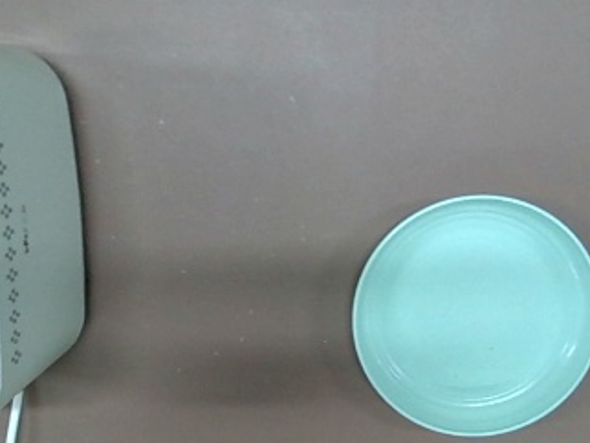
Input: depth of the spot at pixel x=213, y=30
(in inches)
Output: Its depth is about 22.1 in.
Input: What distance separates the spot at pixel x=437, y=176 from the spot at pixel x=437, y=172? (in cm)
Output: About 0.3 cm.
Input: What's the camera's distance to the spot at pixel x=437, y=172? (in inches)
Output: 22.3 in, roughly.
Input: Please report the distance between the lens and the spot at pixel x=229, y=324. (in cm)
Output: About 59.1 cm.
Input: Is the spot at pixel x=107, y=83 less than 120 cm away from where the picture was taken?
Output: Yes.
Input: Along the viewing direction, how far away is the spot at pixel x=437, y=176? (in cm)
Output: About 56.8 cm.
